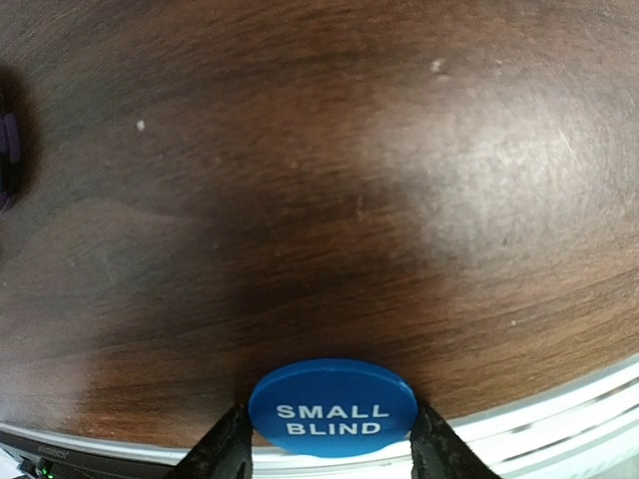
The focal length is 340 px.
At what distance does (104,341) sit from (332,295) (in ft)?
0.217

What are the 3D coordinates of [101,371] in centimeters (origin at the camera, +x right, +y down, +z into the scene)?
(-7.2, 3.9, 8.5)

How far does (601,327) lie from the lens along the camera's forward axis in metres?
0.070

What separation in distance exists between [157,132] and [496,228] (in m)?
0.062

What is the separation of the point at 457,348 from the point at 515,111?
0.053 meters

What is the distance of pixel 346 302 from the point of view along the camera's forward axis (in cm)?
6.6

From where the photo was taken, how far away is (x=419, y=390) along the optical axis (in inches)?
3.16

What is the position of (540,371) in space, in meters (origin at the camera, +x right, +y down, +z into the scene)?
(0.060, 0.035, 0.078)

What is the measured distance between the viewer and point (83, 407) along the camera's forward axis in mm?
100

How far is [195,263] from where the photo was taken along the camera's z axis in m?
0.062

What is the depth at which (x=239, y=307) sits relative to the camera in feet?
0.222

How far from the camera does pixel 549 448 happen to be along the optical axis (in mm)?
106

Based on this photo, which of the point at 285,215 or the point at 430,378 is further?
the point at 430,378

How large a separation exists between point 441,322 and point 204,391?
66 mm

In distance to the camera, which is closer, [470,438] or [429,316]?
[429,316]

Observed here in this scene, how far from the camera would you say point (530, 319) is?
0.223 feet
